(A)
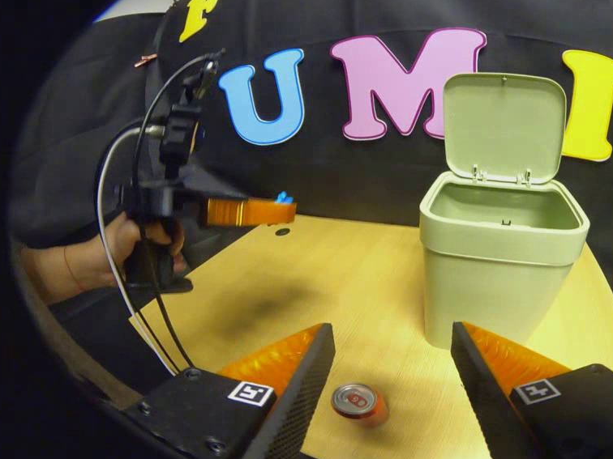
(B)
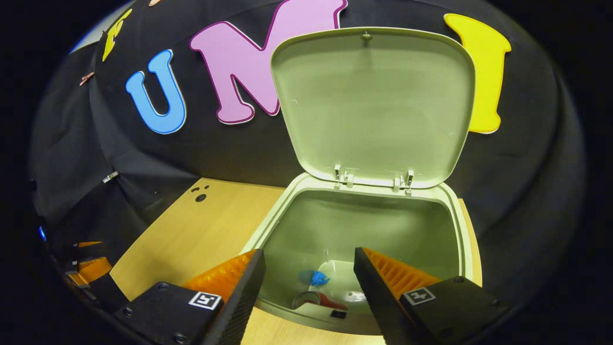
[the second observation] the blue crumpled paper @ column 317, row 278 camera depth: 33.0 cm.
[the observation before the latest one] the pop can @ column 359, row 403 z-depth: 22.6 cm.
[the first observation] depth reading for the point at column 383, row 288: 55.1 cm.
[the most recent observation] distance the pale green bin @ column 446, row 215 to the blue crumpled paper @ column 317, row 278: 28.7 cm.
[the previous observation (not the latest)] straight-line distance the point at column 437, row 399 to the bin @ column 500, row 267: 25.1 cm.
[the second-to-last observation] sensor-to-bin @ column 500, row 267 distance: 21.9 cm.
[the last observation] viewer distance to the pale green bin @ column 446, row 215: 16.4 cm.
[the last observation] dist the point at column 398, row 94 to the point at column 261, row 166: 49.8 cm.
